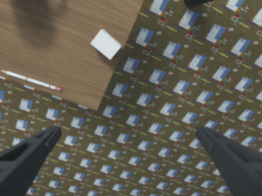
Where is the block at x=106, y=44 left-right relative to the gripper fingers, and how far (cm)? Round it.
4 centimeters to the left
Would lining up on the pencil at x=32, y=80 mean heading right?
no
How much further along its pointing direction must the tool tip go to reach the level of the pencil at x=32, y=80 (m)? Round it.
0.25 meters
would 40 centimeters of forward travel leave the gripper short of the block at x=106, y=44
no
